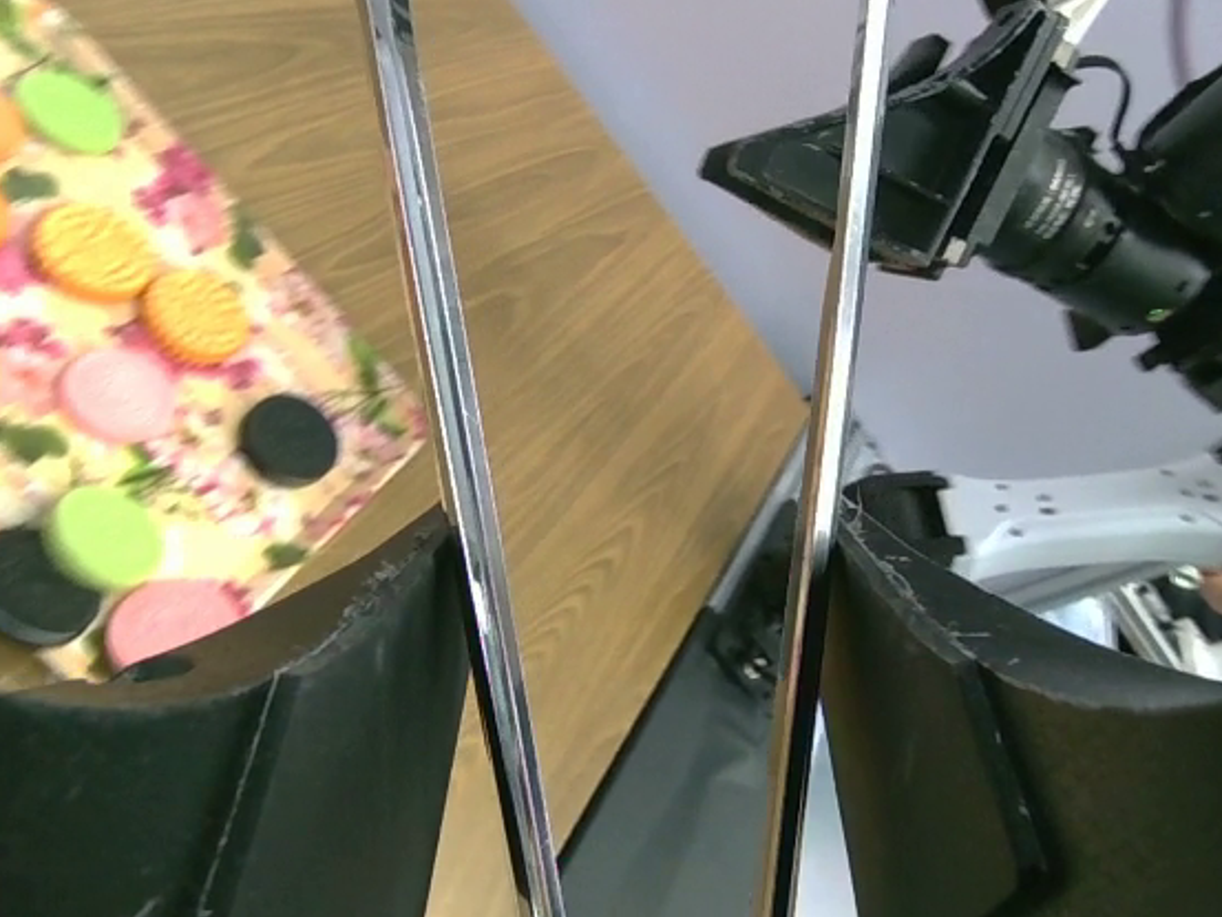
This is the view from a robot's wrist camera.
How much is the width of the orange cookie near (193, 310) (millimetres)?
Answer: 45mm
Which of the orange cookie near (193, 310) and the black cookie near (12, 584) is at the greater distance from the camera?
Answer: The orange cookie
Give the depth of the pink cookie near (116, 392) relative to the camera. Give it in millimetres.
Answer: 367mm
